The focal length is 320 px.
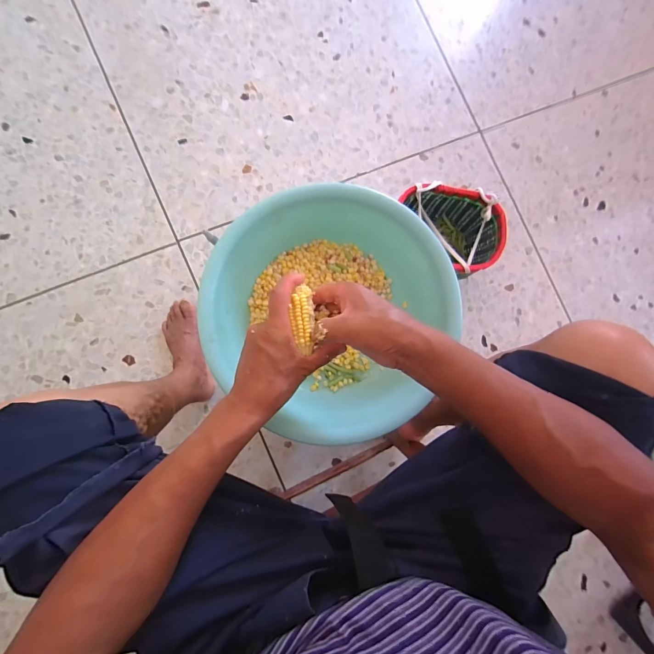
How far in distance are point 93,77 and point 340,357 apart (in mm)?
942

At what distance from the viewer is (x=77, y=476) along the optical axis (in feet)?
0.966

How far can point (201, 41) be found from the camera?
852 millimetres

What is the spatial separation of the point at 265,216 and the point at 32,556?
434 mm

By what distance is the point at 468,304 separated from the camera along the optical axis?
864mm

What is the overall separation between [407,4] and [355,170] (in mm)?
548

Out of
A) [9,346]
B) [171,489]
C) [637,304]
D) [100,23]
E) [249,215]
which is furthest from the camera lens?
[637,304]

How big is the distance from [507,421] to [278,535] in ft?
0.929

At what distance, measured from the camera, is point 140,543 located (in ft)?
0.873

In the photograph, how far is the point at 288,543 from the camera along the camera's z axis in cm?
37.1

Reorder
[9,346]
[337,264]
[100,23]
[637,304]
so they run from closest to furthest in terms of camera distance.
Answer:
[337,264]
[9,346]
[100,23]
[637,304]

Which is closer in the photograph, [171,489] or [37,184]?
[171,489]

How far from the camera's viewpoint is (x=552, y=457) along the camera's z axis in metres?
0.269

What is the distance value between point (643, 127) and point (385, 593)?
1.462 metres

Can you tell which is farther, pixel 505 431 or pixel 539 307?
pixel 539 307

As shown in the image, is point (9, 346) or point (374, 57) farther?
point (374, 57)

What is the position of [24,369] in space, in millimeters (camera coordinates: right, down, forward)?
(-688, 98, 726)

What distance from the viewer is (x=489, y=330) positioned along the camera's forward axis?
2.827 ft

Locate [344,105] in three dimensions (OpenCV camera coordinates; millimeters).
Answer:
(47, -607, 875)

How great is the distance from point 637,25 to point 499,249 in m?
1.103

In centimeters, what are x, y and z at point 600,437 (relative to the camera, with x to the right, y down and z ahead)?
(23.4, 9.5, 27.3)

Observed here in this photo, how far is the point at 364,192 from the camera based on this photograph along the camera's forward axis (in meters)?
0.452

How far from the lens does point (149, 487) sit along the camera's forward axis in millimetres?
291
